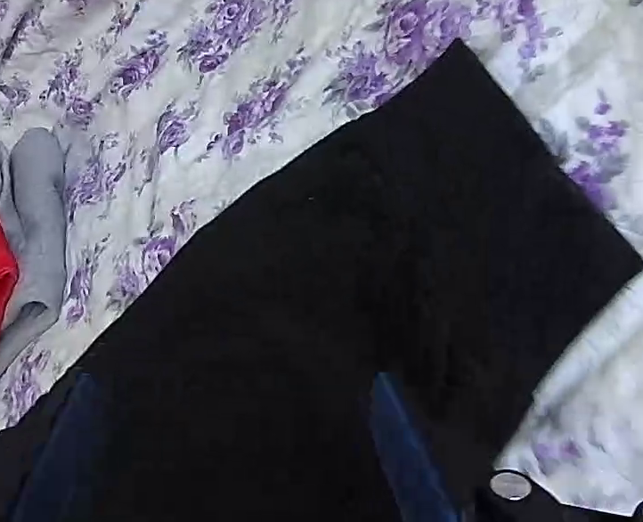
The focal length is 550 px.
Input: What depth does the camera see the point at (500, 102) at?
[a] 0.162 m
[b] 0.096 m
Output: a
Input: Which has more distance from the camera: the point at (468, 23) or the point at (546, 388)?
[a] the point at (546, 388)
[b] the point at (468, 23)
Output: b
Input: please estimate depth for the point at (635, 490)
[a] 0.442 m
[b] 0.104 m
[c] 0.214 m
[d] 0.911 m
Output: b
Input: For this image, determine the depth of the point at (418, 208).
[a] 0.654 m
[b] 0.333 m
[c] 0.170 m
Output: c
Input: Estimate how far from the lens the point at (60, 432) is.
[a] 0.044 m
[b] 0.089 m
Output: b
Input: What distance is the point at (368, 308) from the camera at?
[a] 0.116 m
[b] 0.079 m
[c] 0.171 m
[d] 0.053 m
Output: c
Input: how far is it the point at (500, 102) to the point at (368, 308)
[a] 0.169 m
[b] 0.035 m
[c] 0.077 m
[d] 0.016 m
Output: c
